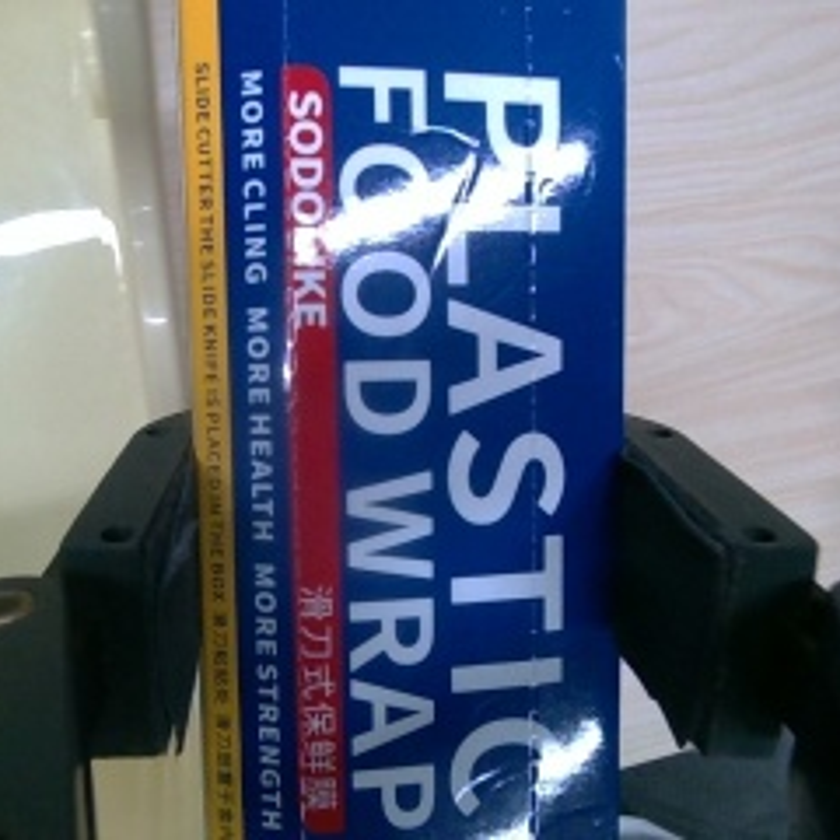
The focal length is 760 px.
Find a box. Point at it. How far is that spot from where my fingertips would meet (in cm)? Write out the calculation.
Where the fingertips would meet: at (390, 470), depth ~ 11.4 cm
Box: at (404, 127), depth ~ 8.4 cm
Ahead = object depth - fingertip depth = 8.4 - 11.4 = -3.0 cm
Right of the fingertips ~ -0.1 cm
Down from the fingertips ~ -4.0 cm
Distance = sqrt(ahead**2 + right**2 + down**2) = sqrt((-3.0)**2 + (-0.1)**2 + (-4.0)**2) = 5.0 cm
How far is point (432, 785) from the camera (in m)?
0.09
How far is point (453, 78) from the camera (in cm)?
8.5
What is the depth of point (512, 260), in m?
0.09
